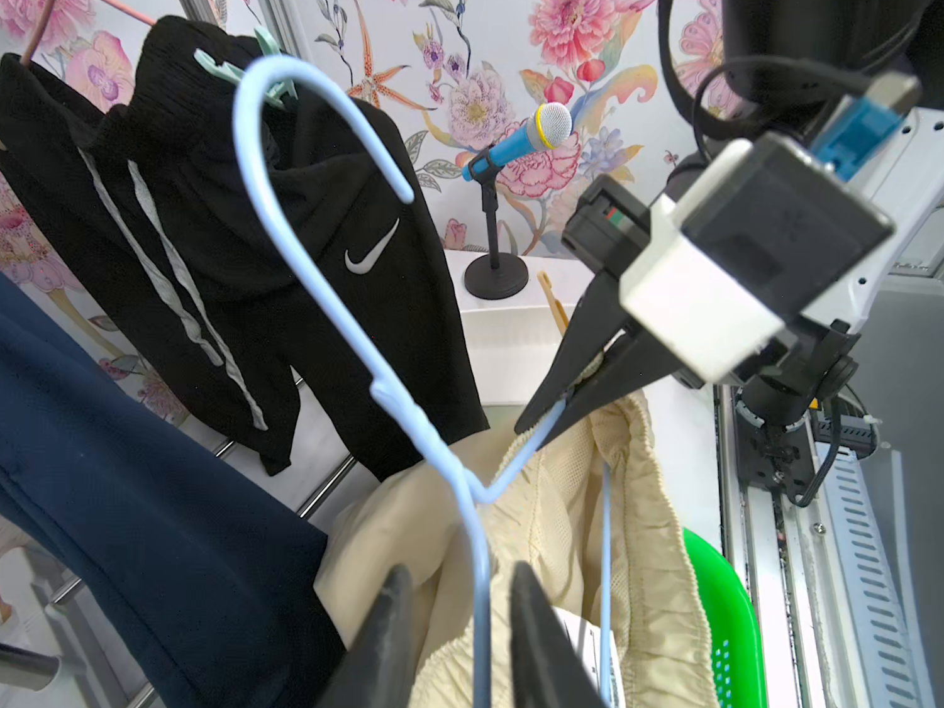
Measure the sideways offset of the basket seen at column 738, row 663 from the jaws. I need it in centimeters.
Lining my fingers up with the basket seen at column 738, row 663 takes a sideways move of 18.7 centimeters to the right.
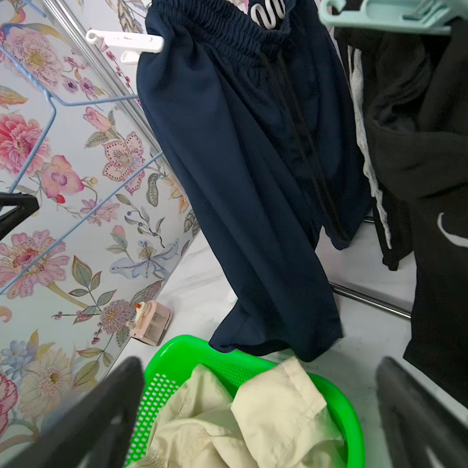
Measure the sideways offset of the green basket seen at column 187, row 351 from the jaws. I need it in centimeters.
Lining my fingers up with the green basket seen at column 187, row 351 takes a sideways move of 13.4 centimeters to the left.
